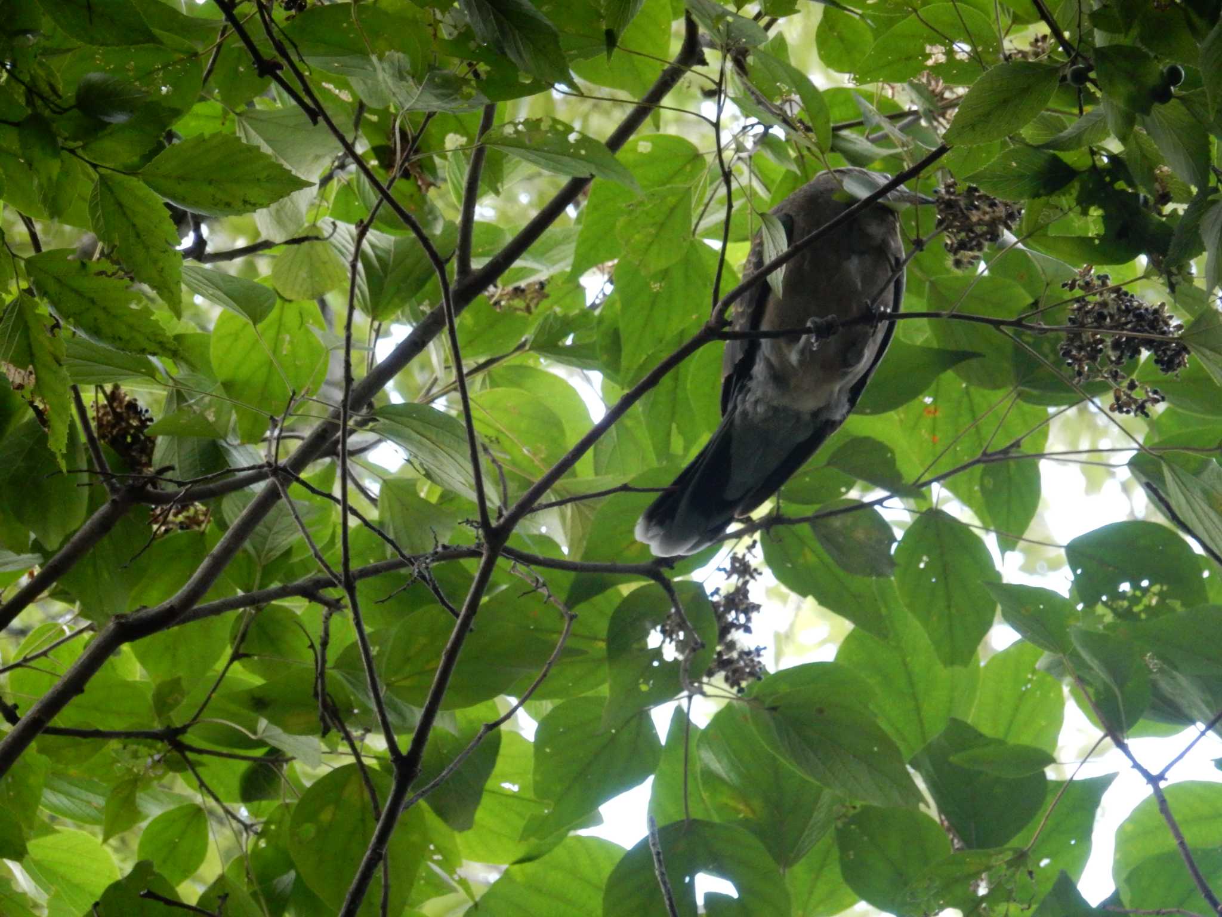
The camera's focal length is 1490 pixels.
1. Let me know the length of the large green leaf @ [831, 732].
12.6 cm.
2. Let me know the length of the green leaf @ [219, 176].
9.1 cm.
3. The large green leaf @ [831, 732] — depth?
95.9 cm.
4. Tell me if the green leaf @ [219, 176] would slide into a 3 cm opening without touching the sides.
Nope.
